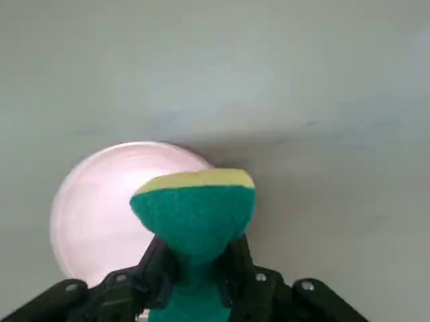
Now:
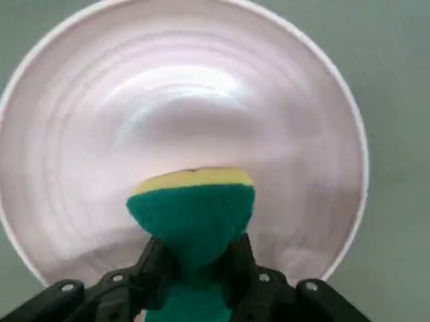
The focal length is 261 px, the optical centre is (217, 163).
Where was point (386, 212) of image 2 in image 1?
[256, 254]
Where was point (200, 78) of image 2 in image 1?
[158, 173]
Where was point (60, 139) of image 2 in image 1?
[84, 195]
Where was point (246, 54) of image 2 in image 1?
[180, 166]
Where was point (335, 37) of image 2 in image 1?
[227, 161]
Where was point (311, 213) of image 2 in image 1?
hidden
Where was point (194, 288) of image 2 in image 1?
moved
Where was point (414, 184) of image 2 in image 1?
[271, 240]
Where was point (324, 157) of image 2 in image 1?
hidden
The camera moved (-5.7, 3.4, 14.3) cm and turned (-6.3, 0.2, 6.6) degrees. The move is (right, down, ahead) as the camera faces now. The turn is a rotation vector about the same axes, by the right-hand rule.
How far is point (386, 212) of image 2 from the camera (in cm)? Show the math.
In image 1: (256, 254)
Lens distortion: small
Corrected for the turn = (256, 254) rotated by (6.3, -0.2, -6.6) degrees = (262, 218)
Disparity in x = 262 − 386 = -124 px
Pixels from centre = 262 − 217 = 45 px
Depth = (focal length × move right − pixels from centre × move ahead) / disparity = (261 × (-5.7) − 45 × 14.3) / (-124) = (-1487.7 − 643.5) / (-124) = -2131.2 / (-124) = 17.2 cm
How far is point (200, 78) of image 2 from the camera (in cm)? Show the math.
In image 1: (158, 173)
Lens distortion: small
Corrected for the turn = (158, 173) rotated by (6.3, -0.2, -6.6) degrees = (157, 151)
Disparity in y = 151 − 78 = 73 px
Pixels from centre = 151 − 163 = -12 px
Depth = (focal length × move down − pixels from centre × move ahead) / disparity = (261 × 3.4 − (-12) × 14.3) / 73 = (887.4 − (-171.6)) / 73 = 1059 / 73 = 14.5 cm
